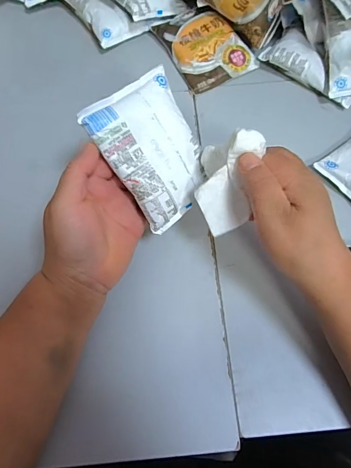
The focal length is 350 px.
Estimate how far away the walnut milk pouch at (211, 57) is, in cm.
46.9
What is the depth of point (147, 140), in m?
0.32
